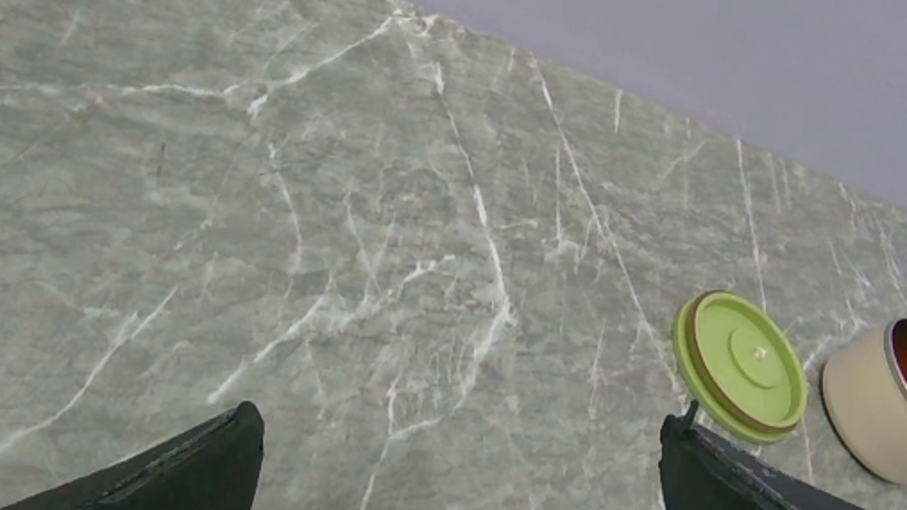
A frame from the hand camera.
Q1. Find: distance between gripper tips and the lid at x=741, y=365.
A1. 37.7 cm

